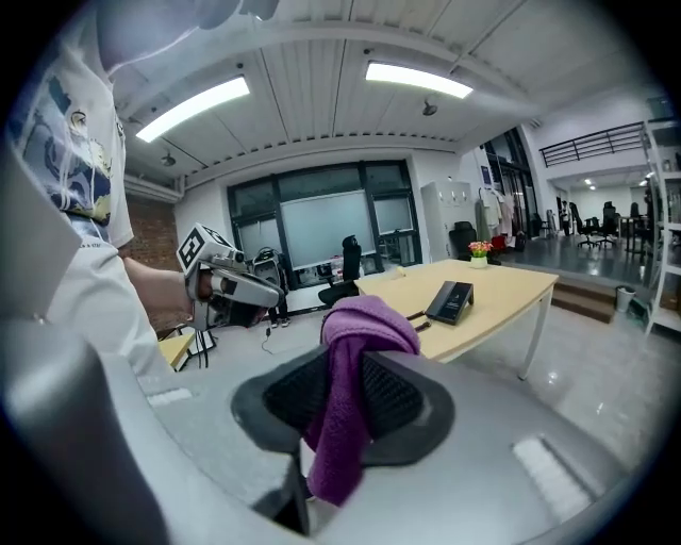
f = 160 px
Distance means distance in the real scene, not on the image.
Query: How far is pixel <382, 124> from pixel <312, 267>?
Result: Just about 2.66 m.
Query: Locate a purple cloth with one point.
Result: <349, 397>
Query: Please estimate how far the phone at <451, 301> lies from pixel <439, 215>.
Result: Best guess: 2.30 m.
